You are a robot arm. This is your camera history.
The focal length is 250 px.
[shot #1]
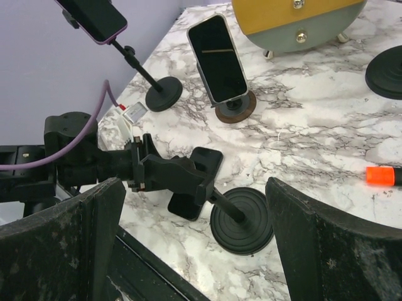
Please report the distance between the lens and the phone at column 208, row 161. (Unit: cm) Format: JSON {"estimate_cm": 49.2}
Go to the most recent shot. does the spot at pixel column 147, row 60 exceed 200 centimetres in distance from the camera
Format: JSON {"estimate": false}
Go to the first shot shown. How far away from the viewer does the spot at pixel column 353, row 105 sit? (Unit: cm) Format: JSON {"estimate_cm": 43.1}
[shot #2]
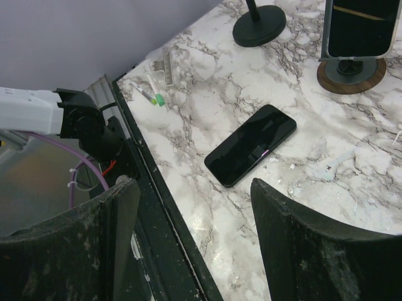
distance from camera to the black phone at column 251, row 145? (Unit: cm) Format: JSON {"estimate_cm": 38.2}
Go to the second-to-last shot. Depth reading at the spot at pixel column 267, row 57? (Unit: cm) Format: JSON {"estimate_cm": 56.4}
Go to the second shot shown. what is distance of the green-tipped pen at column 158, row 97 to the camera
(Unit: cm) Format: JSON {"estimate_cm": 53.3}
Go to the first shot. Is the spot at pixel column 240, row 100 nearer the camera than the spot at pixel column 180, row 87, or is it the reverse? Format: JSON {"estimate": "spot at pixel column 240, row 100"}
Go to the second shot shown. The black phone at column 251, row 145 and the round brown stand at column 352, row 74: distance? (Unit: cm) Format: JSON {"estimate_cm": 18.6}
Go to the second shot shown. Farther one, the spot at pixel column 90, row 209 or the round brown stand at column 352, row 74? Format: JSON {"estimate": "round brown stand at column 352, row 74"}
